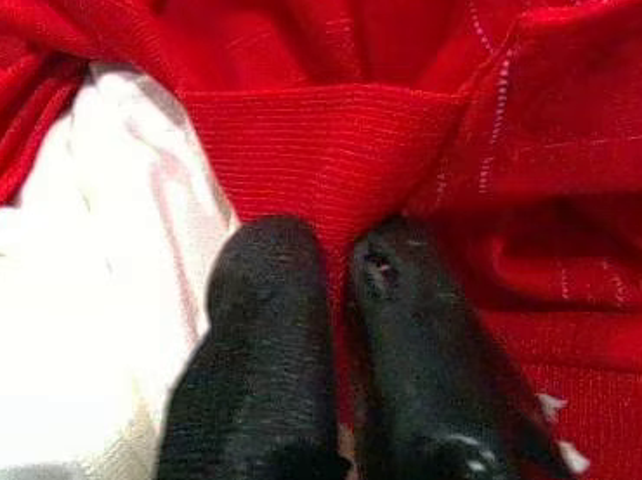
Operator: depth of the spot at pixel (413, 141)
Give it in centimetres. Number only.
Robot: 9.1
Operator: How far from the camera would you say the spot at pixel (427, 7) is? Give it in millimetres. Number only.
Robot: 100
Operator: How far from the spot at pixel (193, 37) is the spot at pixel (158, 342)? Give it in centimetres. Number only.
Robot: 5.5
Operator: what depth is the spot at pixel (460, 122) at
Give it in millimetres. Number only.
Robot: 91
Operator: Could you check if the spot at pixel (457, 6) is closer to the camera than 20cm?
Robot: Yes
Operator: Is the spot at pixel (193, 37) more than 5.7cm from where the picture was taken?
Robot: Yes
